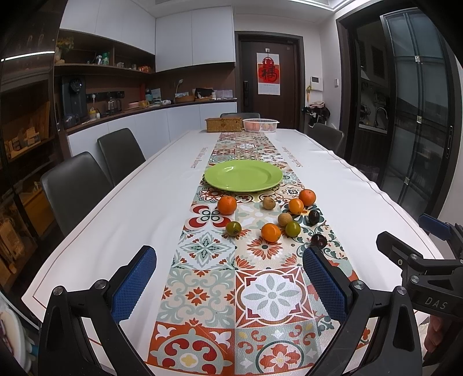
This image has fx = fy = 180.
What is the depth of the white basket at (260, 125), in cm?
126.0
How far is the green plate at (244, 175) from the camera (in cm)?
50.8
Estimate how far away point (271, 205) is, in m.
0.365
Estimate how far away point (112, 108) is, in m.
1.333
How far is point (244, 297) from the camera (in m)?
0.206
